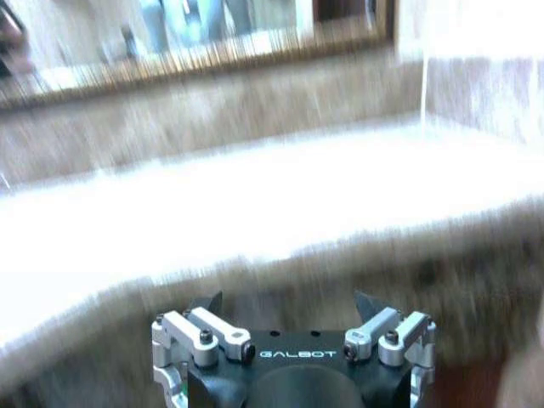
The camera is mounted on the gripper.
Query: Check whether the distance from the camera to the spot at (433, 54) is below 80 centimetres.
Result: yes
